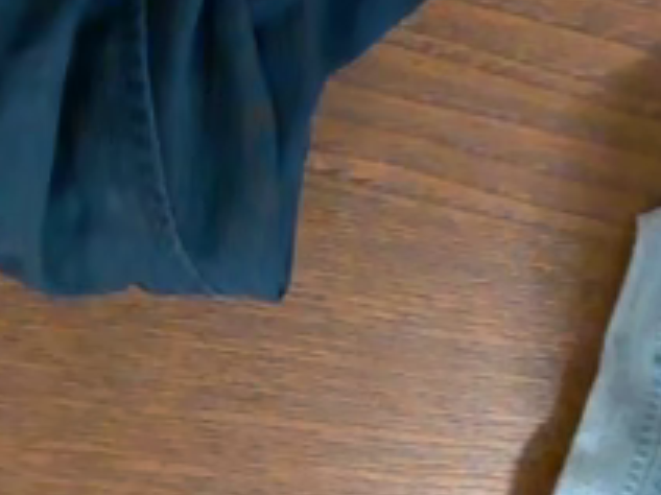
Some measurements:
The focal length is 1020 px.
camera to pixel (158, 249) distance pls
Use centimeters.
15.2 centimeters
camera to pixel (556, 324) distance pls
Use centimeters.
19.5 centimeters
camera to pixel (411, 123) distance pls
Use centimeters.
18.1 centimeters
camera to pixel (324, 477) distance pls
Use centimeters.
19.3 centimeters
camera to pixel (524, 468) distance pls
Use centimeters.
20.1 centimeters
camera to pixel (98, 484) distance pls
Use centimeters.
18.6 centimeters
